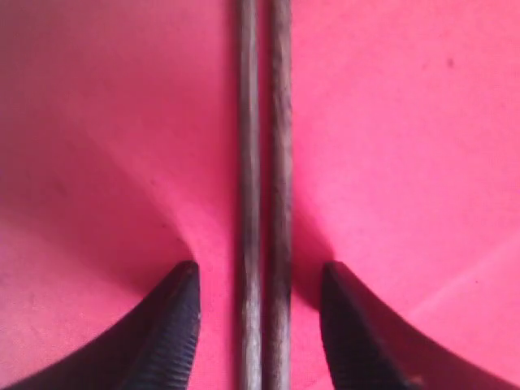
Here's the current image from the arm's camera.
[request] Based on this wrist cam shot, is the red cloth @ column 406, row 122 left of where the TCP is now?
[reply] No.
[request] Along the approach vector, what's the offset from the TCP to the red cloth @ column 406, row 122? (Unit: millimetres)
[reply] Approximately 20 millimetres.
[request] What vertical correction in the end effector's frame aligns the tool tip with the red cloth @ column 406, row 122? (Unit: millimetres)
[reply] Up: 45 millimetres.
